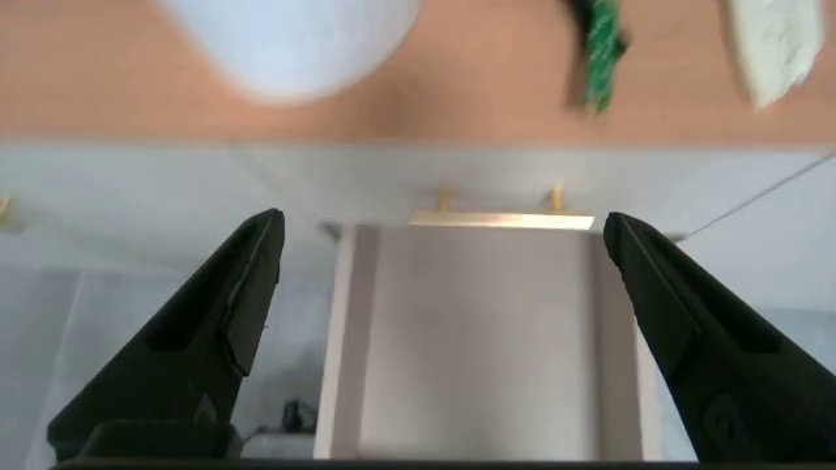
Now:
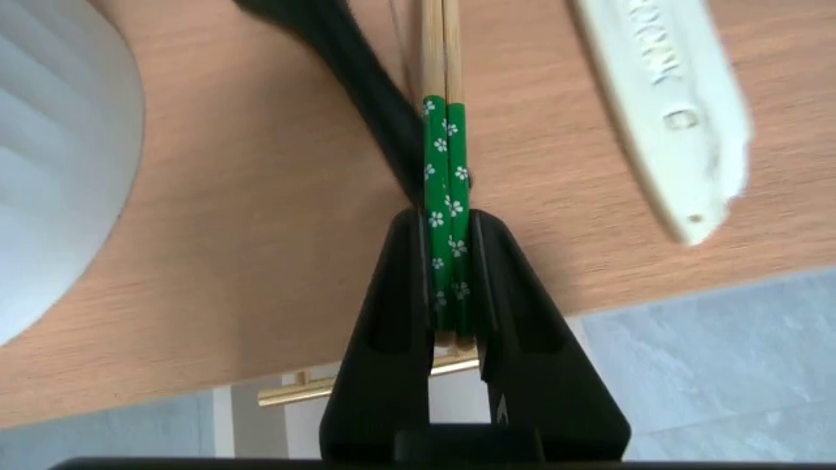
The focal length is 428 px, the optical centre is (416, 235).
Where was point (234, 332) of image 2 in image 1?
[455, 118]
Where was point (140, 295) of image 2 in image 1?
[400, 89]
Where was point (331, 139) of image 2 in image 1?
[531, 20]
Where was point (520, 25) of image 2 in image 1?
out of view
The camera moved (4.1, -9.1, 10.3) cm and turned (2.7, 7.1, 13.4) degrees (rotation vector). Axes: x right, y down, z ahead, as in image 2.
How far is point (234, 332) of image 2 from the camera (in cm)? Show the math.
Same point in image 1: (455, 118)
Lens distortion: small
Without the rotation = (455, 118) rotated by (-2.7, -7.1, -13.4) degrees = (377, 140)
Disparity in y = 140 - 332 = -192 px
Pixels from centre = 140 - 235 = -95 px
Depth = (focal length * move down - pixels from centre * move ahead) / disparity = (428 * (-9.1) - (-95) * 10.3) / (-192) = (-3894.8 - (-978.5)) / (-192) = -2916.3 / (-192) = 15.2 cm
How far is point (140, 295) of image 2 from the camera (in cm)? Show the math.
Same point in image 1: (400, 89)
Lens distortion: small
Without the rotation = (400, 89) rotated by (-2.7, -7.1, -13.4) degrees = (316, 123)
Disparity in x = 316 - 140 = 176 px
Pixels from centre = 316 - 416 = -100 px
Depth = (focal length * move right - pixels from centre * move ahead) / disparity = (428 * 4.1 - (-100) * 10.3) / 176 = (1754.8 - (-1030)) / 176 = 2784.8 / 176 = 15.8 cm
